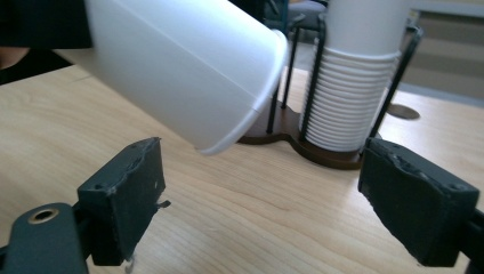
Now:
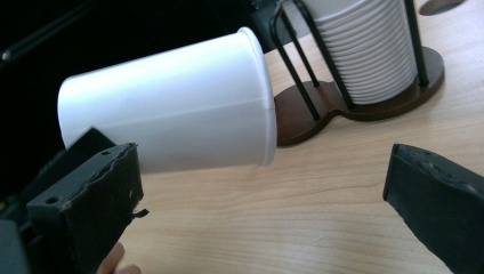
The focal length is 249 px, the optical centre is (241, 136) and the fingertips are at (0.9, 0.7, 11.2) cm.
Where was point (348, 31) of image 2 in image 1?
[342, 74]
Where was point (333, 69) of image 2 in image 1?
[310, 99]
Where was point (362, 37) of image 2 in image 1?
[348, 86]
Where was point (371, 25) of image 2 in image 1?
[360, 82]
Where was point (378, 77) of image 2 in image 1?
[337, 127]
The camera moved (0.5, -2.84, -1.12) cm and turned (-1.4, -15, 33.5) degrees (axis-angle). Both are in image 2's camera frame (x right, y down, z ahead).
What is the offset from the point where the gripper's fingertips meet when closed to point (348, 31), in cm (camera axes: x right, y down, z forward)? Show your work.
Match in image 1: (342, 74)
Lens distortion: small
Corrected for the turn = (342, 74) rotated by (1.4, 15, -33.5) degrees = (362, -13)
Parallax in y = -13 - 31 = -44 px
Pixels from centre = -13 - 136 = -149 px
Depth = (focal length * move down - pixels from centre * move ahead) / parallax = (249 * (-2.84) - (-149) * (-1.12)) / (-44) = (-707.16 - 166.88) / (-44) = -874.04 / (-44) = 19.9 cm
Right of the camera = (x - centre x) * depth / focal length = (348 - 241) * 19.9 / 249 = 8.6 cm
Down from the camera = (y - centre y) * depth / focal length = (31 - 136) * 19.9 / 249 = -8.4 cm
Offset = (right, down, depth) - fingertips = (8.6, -8.4, 19.9) - (0.9, 0.7, 11.2) = (7.7, -9.1, 8.7) cm
Between the fingers? no
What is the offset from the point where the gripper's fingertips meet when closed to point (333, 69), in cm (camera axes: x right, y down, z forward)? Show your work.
Match in image 1: (310, 99)
Lens distortion: small
Corrected for the turn = (310, 99) rotated by (1.4, 15, -33.5) degrees = (345, 34)
Parallax in y = 34 - 69 = -35 px
Pixels from centre = 34 - 136 = -102 px
Depth = (focal length * move down - pixels from centre * move ahead) / parallax = (249 * (-2.84) - (-102) * (-1.12)) / (-35) = (-707.16 - 114.24) / (-35) = -821.4 / (-35) = 23.5 cm
Right of the camera = (x - centre x) * depth / focal length = (333 - 241) * 23.5 / 249 = 8.7 cm
Down from the camera = (y - centre y) * depth / focal length = (69 - 136) * 23.5 / 249 = -6.3 cm
Offset = (right, down, depth) - fingertips = (8.7, -6.3, 23.5) - (0.9, 0.7, 11.2) = (7.8, -7.0, 12.3) cm
Between the fingers? no
